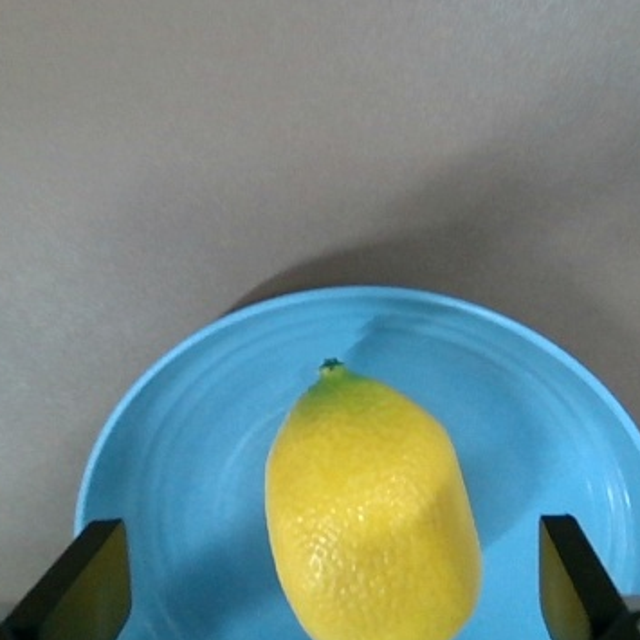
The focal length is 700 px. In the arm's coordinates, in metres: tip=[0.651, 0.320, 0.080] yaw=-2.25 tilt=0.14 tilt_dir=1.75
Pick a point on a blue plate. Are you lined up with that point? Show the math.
Blue plate: pixel (565, 433)
Spot straight below the gripper: (345, 484)
Error right in the picture ≈ 0.066 m
Error up in the picture ≈ -0.008 m, after correcting for the viewing angle (in raw pixels, the point is above the landing spot)
Picture right, in the arm's axes = (cos(yaw), sin(yaw)) = (cos(-2.25), sin(-2.25)) = (-0.628, -0.778)
Picture up, in the arm's axes = (-sin(yaw), cos(yaw)) = (0.778, -0.628)
Move = error right * picture right + error up * picture up = 0.066 * (-0.628, -0.778) + (-0.008) * (0.778, -0.628) = (-0.048, -0.046) m
Target = tip + move = (0.651, 0.320) + (-0.048, -0.046) = (0.603, 0.274) m
Length of the move = sqrt((-0.048)^2 + (-0.046)^2) = 0.066 m
Lined up (within 0.02 m)? 0.066 >= 0.02, so no
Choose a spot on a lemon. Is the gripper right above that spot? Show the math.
Lemon: pixel (372, 514)
Spot straight below the gripper: (345, 484)
Error right in the picture ≈ 0.007 m
Error up in the picture ≈ -0.007 m
Picture right, in the arm's axes = (cos(yaw), sin(yaw)) = (cos(-2.25), sin(-2.25)) = (-0.628, -0.778)
Picture up, in the arm's axes = (-sin(yaw), cos(yaw)) = (0.778, -0.628)
Move = error right * picture right + error up * picture up = 0.007 * (-0.628, -0.778) + (-0.007) * (0.778, -0.628) = (-0.010, -0.001) m
Target = tip + move = (0.651, 0.320) + (-0.010, -0.001) = (0.641, 0.319) m
Length of the move = sqrt((-0.010)^2 + (-0.001)^2) = 0.010 m
Lined up (within 0.02 m)? 0.010 < 0.02, so yes
